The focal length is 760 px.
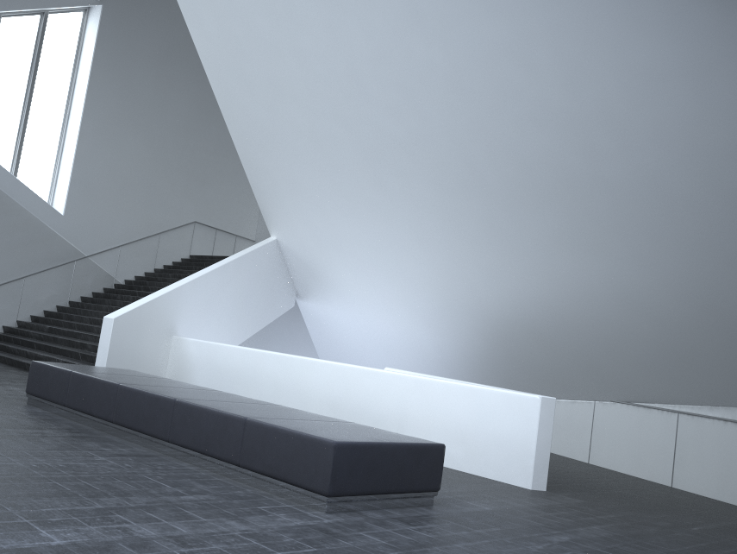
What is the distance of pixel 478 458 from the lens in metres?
9.59

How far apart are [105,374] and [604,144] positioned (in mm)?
6660

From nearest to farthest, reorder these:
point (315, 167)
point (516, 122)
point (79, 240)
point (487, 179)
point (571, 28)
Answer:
1. point (571, 28)
2. point (516, 122)
3. point (487, 179)
4. point (315, 167)
5. point (79, 240)

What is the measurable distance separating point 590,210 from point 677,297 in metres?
1.58

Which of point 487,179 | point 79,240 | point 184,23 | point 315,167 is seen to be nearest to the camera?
point 487,179

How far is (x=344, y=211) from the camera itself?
1501 cm

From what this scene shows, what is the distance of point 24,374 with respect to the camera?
46.0 ft

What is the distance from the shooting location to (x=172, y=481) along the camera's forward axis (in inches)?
253

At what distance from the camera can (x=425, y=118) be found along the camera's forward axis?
36.7 feet

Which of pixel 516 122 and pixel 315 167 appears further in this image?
pixel 315 167

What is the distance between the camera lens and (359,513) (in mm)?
6288

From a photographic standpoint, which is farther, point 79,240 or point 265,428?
point 79,240

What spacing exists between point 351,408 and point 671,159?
5489 millimetres

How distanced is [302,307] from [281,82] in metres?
8.31

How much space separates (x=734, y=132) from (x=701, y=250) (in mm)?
1822

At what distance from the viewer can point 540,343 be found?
13.2 metres

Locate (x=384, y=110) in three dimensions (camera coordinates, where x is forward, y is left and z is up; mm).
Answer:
(11774, -238, 2578)

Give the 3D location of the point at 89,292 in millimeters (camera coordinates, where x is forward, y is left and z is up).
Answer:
(20865, 7714, -441)

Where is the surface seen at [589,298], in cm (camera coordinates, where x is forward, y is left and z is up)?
(1137, -324, -31)

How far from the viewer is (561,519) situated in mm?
7399

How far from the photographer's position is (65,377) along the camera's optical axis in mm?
9298

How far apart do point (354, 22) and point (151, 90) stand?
43.3 feet
